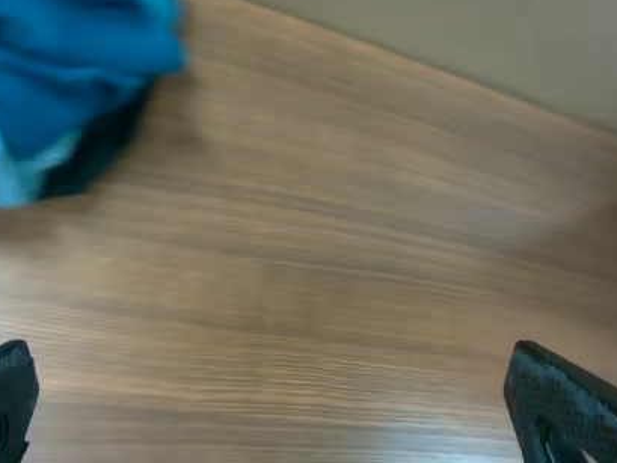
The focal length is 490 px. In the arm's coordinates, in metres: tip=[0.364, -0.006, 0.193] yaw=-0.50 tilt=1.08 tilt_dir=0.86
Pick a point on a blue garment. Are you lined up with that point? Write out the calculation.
Blue garment: pixel (21, 9)
Where the gripper would land if lowered vertically: (128, 458)
Error right in the image ≈ -0.097 m
Error up in the image ≈ 0.180 m
Image right, in the arm's axes = (cos(yaw), sin(yaw)) = (cos(-0.50), sin(-0.50)) = (0.878, -0.479)
Image up, in the arm's axes = (-sin(yaw), cos(yaw)) = (0.479, 0.878)
Move = error right · image right + error up · image up = -0.097 · (0.878, -0.479) + 0.180 · (0.479, 0.878) = (0.001, 0.205) m
Goal = tip + move = (0.364, -0.006) + (0.001, 0.205) = (0.365, 0.199) m
Length of the move = √(0.001² + 0.205²) = 0.205 m
Lined up (within 0.02 m)? 0.205 ≥ 0.02, so no
